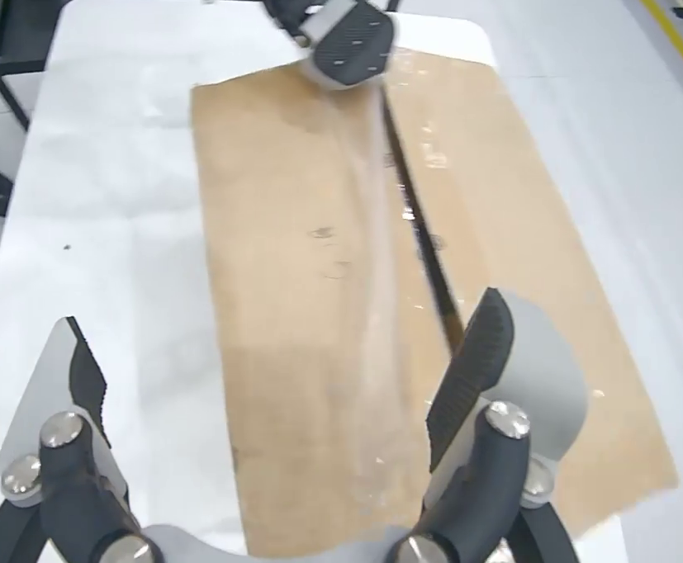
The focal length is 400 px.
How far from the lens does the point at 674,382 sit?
1203 millimetres

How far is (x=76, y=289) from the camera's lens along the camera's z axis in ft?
1.169

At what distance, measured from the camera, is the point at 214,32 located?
0.503 metres

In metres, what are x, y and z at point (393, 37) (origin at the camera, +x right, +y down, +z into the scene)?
(0.031, -0.147, 0.242)

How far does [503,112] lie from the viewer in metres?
0.308

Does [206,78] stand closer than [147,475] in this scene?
No

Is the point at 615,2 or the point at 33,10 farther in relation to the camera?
the point at 615,2

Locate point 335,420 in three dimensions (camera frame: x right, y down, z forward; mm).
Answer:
(-4, 71, 201)

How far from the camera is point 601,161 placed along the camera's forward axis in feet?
4.873

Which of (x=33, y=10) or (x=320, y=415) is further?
(x=33, y=10)

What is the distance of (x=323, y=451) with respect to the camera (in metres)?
0.196

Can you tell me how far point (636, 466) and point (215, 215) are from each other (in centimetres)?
27.5

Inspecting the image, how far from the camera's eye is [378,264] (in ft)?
0.760

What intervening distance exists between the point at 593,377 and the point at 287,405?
17.7cm

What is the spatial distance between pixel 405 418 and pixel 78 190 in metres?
0.401

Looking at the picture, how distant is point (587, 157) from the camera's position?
1.473 meters

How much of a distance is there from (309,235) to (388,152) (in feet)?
0.256
